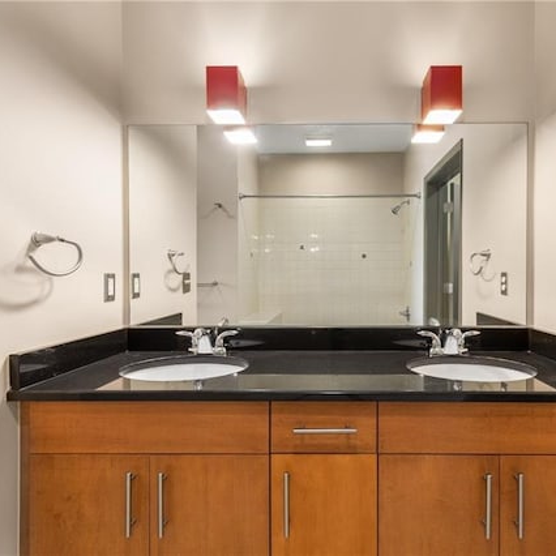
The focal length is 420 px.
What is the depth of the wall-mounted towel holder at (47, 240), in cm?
123.8
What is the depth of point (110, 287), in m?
1.64
